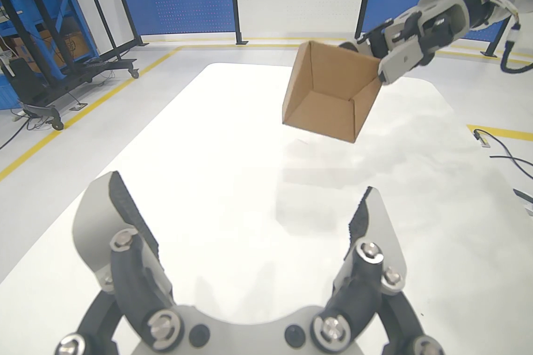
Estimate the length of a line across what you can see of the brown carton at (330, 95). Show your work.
Real size ≈ 8.0 cm
Edges: (320, 134), (344, 48)
Size in the image = √((344 − 320)² + (134 − 48)²) = 89 px
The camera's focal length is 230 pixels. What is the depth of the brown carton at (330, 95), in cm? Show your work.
Depth = focal length × real size ÷ size in the image = 230 × 8.0 ÷ 89 = 20.7 cm
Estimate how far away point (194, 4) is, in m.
2.691
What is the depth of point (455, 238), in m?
0.241
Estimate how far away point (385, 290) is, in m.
0.075
